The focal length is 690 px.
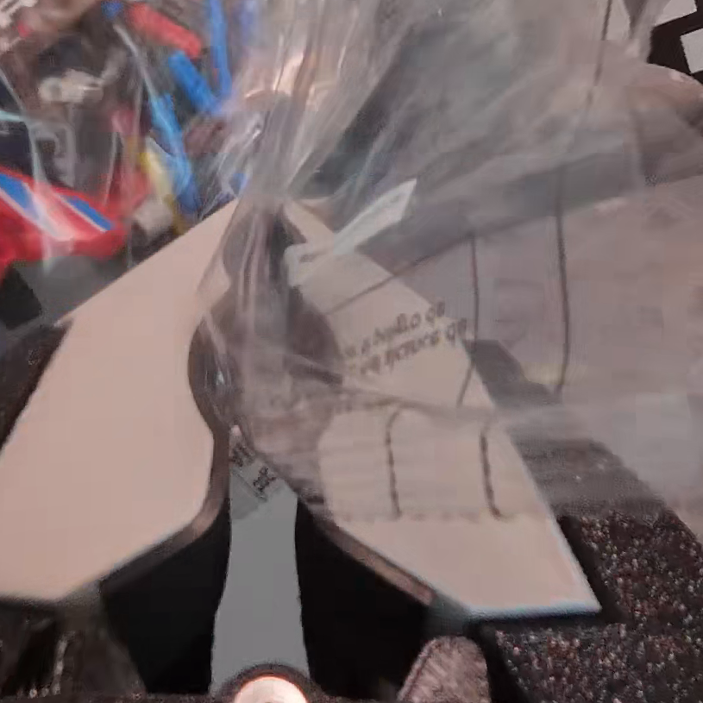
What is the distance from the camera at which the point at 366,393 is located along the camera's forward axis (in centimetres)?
8.7

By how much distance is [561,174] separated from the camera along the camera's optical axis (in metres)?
0.10

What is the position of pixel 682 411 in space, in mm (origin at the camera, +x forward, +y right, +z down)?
(168, 72, 11)

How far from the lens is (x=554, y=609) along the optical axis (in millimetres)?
69

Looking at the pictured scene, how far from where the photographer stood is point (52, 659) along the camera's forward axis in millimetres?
60

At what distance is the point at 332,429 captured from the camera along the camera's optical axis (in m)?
0.08

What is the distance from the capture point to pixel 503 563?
72 mm

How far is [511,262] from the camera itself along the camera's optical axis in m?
0.10

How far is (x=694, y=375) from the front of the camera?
269mm

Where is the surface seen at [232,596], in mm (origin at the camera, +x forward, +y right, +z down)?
(230, -40, 76)

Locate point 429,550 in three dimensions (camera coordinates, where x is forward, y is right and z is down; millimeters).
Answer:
(72, 7, 19)

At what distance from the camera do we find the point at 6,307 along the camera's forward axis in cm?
11.2
